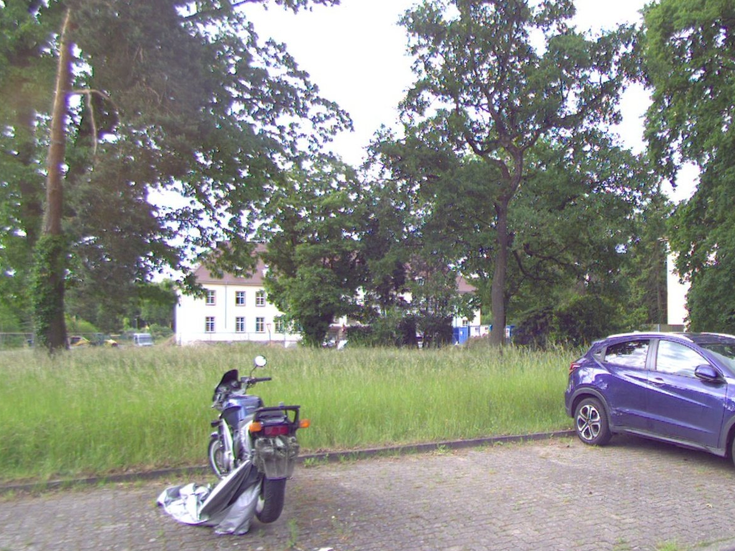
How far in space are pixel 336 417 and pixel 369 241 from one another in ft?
141

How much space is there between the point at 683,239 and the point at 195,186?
23.6 metres

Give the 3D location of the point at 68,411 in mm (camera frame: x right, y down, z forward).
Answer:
(-3442, 1540, 7618)

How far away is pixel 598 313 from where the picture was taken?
3104 cm

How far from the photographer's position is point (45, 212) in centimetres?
2351

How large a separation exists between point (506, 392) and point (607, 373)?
7.03ft

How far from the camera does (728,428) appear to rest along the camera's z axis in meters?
6.23

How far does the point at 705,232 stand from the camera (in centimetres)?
2725

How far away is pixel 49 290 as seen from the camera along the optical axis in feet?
78.8

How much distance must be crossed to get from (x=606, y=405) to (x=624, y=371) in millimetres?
581

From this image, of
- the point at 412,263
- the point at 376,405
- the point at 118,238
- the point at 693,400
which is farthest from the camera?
the point at 412,263

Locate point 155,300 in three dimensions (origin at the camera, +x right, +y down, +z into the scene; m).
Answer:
(-9.82, 1.19, 30.48)

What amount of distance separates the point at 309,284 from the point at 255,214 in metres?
8.29

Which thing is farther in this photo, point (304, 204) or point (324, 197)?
point (304, 204)

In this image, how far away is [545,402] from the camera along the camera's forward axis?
32.7 feet

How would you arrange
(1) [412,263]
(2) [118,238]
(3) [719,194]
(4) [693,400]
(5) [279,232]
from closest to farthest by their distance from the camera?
(4) [693,400] < (2) [118,238] < (3) [719,194] < (1) [412,263] < (5) [279,232]

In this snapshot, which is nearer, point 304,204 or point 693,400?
point 693,400

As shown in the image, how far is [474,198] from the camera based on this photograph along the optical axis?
27421 millimetres

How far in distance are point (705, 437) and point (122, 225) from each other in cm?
1815

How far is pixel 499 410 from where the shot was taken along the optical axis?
939 centimetres

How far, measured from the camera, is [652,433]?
711 cm

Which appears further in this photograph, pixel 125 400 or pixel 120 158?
pixel 120 158

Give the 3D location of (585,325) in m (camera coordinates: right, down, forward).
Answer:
(11.60, 2.50, 31.23)
